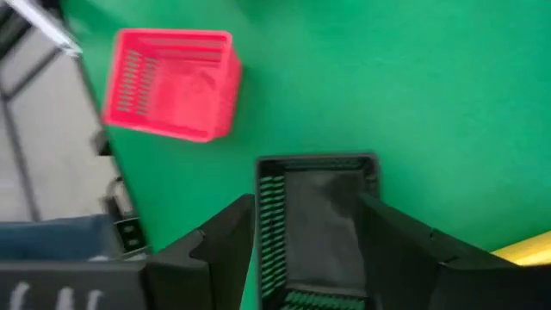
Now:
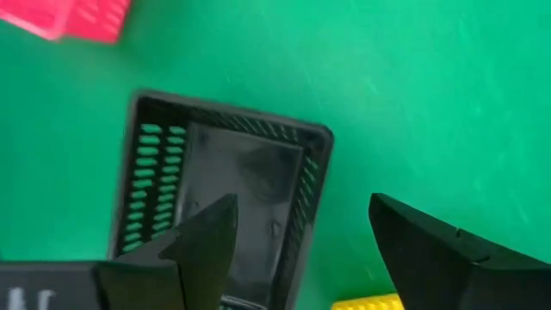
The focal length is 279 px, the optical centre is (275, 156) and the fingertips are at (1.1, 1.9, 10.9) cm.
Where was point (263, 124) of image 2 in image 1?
[333, 159]
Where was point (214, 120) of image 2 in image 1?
[300, 166]
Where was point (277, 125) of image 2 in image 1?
[341, 159]
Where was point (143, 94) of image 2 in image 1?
[262, 159]
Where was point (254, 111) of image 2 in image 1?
[327, 153]
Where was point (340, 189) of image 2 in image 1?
[395, 192]
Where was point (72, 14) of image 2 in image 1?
[215, 127]
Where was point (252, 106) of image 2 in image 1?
[321, 152]
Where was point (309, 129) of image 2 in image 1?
[361, 155]
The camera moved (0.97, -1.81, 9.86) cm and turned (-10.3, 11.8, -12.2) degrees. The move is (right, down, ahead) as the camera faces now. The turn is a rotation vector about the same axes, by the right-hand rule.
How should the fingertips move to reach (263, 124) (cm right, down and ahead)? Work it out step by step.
In image 1: (333, 159)
Lens distortion: small
Without the rotation = (333, 159) rotated by (10.3, -11.8, 12.2) degrees = (279, 115)
Parallax in x = 279 − 263 = 16 px
Pixels from centre = 279 − 275 = 4 px
Depth = (focal length × move right − pixels from centre × move ahead) ÷ parallax = (279 × 0.97 − 4 × 9.86) ÷ 16 = (270.63 − 39.44) ÷ 16 = 231.19 ÷ 16 = 14.4 cm
Right of the camera = (x − centre x) × depth ÷ focal length = (263 − 275) × 14.4 ÷ 279 = -0.6 cm
Down from the camera = (y − centre y) × depth ÷ focal length = (124 − 156) × 14.4 ÷ 279 = -1.7 cm
Offset = (right, down, depth) − fingertips = (-0.6, -1.7, 14.4) − (1.1, 1.9, 10.9) = (-1.7, -3.6, 3.5) cm
Between the fingers? no
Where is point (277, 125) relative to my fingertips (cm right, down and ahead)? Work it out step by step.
In image 1: (341, 159)
Lens distortion: small, but the parallax is too slight for a reliable depth
Depth ≈ 13.7 cm
Right of the camera = (x − centre x) × depth ÷ focal length = (277 − 275) × 13.7 ÷ 279 = 0.1 cm
Down from the camera = (y − centre y) × depth ÷ focal length = (125 − 156) × 13.7 ÷ 279 = -1.5 cm
Offset = (right, down, depth) − fingertips = (0.1, -1.5, 13.7) − (1.1, 1.9, 10.9) = (-1.0, -3.4, 2.8) cm
Between the fingers? no
